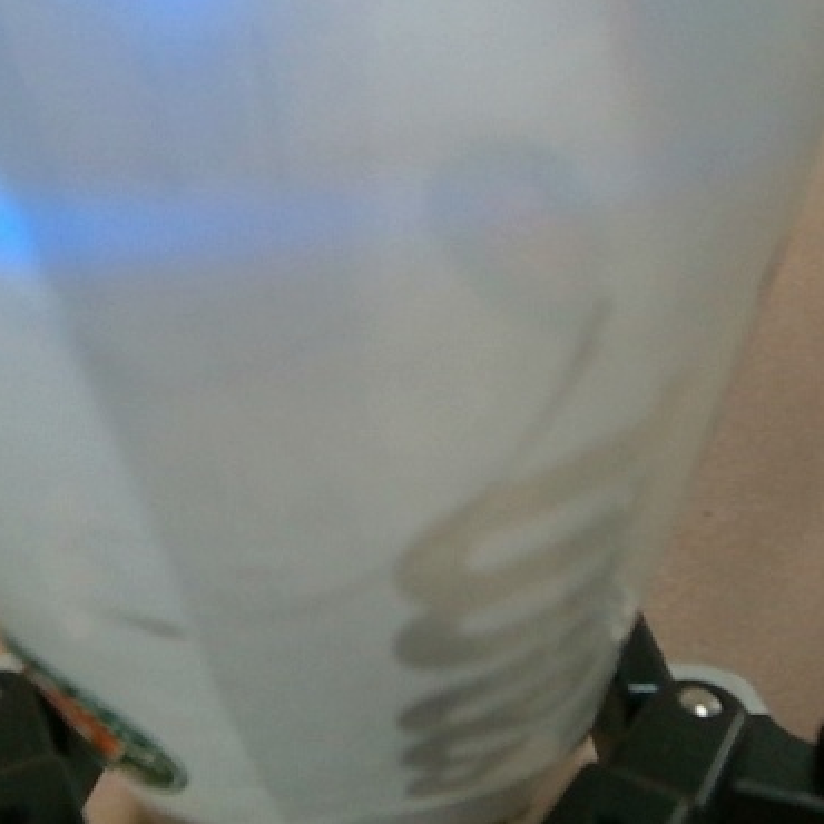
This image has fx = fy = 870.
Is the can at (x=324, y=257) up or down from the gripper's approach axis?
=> up
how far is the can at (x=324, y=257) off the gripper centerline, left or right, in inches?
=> 0.4 in left
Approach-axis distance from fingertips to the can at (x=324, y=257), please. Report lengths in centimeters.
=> ~2.6 cm
